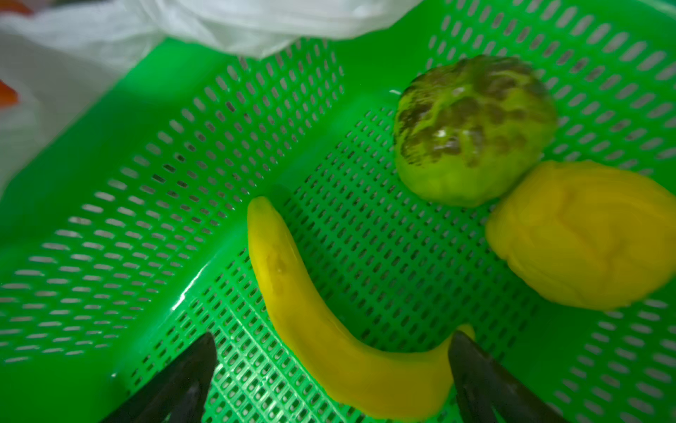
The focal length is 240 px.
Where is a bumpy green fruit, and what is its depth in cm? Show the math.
Pixel: (475, 119)
Edge pixels: (454, 64), (493, 197)
Apparent span = sqrt((493 - 454)^2 + (197 - 64)^2) = 139 px
Actual span ≈ 6.6 cm
Distance = focal length * actual span / apparent span = 240 * 6.6 / 139 = 11.4 cm
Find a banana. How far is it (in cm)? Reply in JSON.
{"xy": [395, 385], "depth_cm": 12.4}
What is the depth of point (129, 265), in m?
0.14
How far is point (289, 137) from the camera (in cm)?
16.7
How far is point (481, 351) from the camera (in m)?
0.08
